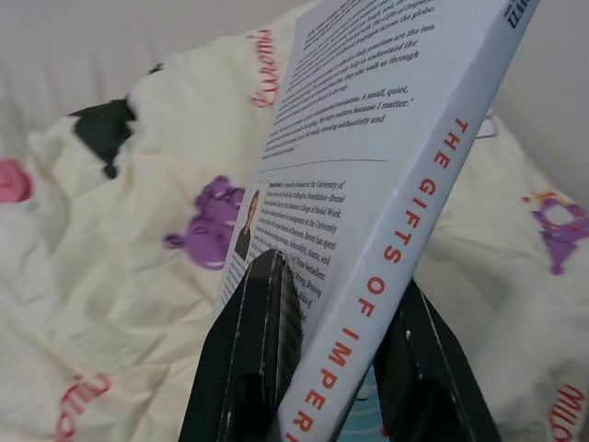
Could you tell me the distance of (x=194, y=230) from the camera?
1.335 feet

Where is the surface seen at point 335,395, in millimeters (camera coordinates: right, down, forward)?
(7, 31, 69)

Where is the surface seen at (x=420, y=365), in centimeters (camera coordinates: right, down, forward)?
(2.1, 2.5, 6.6)

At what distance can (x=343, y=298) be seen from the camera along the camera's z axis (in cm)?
7.2

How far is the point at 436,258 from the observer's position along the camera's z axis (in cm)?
38.2

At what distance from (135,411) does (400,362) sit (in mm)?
318

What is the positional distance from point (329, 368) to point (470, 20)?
8.1 cm

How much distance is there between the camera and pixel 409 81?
0.315 feet

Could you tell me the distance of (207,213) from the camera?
41.0 centimetres

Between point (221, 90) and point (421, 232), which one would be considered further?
point (221, 90)

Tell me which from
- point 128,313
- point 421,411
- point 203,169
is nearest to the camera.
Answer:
point 421,411

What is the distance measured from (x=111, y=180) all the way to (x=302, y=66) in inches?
13.22

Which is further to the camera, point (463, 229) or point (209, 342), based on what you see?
point (463, 229)

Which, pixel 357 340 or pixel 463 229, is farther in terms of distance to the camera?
pixel 463 229

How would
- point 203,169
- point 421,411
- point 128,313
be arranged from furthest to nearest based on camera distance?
point 203,169 → point 128,313 → point 421,411

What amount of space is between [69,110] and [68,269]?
280 mm

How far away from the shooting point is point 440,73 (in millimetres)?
85

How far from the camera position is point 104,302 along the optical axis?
354mm

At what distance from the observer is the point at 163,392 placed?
33.2 cm

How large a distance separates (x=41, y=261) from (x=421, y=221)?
393mm

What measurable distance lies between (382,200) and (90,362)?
1.122ft

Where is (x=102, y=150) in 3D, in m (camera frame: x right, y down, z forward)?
(-0.235, -0.087, 0.452)

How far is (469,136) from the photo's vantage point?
3.06 inches
